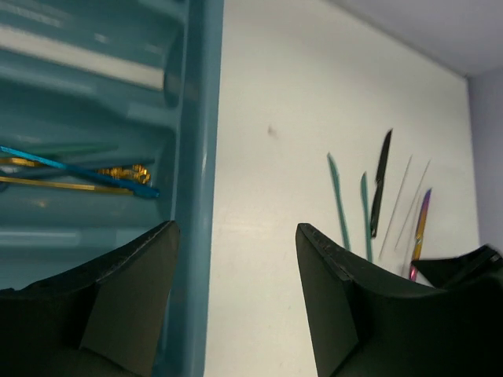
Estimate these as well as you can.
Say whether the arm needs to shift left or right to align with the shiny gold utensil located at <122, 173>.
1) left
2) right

1

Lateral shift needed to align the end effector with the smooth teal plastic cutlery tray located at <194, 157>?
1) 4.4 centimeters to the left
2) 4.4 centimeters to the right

1

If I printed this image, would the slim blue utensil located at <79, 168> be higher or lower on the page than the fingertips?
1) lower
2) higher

2

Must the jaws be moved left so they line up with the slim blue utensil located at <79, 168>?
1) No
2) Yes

2

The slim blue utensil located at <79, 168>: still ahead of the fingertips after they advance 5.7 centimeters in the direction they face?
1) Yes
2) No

1

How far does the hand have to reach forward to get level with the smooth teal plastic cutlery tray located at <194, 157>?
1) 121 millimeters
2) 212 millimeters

1

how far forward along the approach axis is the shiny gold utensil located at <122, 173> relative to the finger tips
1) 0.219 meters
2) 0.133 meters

2

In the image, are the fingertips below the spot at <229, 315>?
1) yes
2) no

2

